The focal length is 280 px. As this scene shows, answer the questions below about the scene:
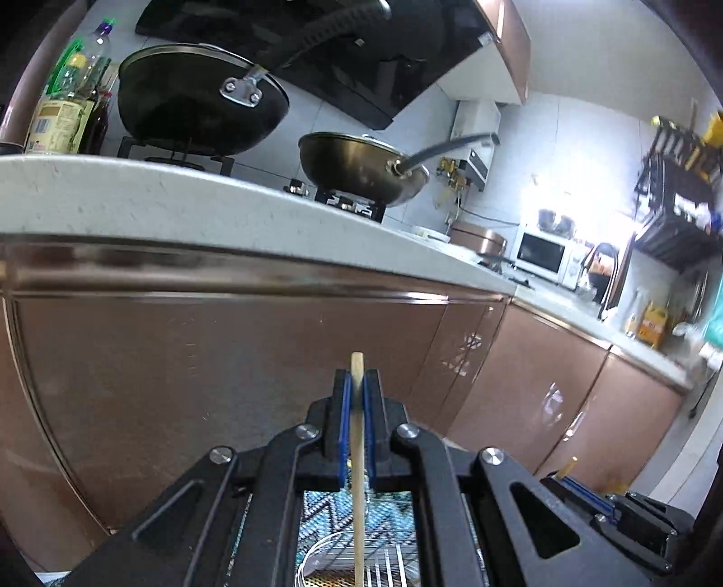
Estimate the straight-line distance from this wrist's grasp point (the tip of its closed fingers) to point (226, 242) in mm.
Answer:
117

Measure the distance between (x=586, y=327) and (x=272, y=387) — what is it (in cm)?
99.6

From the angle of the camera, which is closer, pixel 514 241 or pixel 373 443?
pixel 373 443

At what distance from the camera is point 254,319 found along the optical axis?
20.9cm

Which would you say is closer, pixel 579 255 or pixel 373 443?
pixel 373 443

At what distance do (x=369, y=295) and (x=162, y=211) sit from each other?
0.221 metres

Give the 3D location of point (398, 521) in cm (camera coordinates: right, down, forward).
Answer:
(5.5, 29.4, 28.7)

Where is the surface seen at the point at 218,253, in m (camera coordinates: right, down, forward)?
(-0.093, -0.033, 0.166)

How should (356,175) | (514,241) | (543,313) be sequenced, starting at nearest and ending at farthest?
(356,175) < (543,313) < (514,241)

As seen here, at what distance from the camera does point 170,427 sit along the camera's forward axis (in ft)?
0.588

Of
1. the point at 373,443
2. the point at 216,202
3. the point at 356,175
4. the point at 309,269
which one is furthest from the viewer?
the point at 356,175

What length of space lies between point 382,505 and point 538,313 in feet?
2.808

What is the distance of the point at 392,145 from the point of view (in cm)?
99.9

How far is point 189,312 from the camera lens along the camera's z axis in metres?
0.166

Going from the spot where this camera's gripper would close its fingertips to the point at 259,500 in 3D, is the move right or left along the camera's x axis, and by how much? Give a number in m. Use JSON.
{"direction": "left", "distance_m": 0.022}

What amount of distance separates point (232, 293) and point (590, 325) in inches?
41.06

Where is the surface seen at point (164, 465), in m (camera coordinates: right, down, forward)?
(-0.184, 0.153, 0.182)

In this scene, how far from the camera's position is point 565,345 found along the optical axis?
772 millimetres

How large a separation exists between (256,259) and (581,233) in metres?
1.628

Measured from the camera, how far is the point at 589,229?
42.39 inches

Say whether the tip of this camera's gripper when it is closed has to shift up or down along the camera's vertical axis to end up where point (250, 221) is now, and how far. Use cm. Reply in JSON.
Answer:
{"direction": "up", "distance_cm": 8.9}

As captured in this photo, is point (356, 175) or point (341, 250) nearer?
point (341, 250)

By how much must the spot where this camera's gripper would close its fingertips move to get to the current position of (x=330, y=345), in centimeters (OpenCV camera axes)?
(-2.8, 0.9, 15.9)

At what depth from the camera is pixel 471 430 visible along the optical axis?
1.008 meters

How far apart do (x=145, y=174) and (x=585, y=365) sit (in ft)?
3.739

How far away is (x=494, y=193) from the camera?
4.683 ft

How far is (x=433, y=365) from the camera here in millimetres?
545
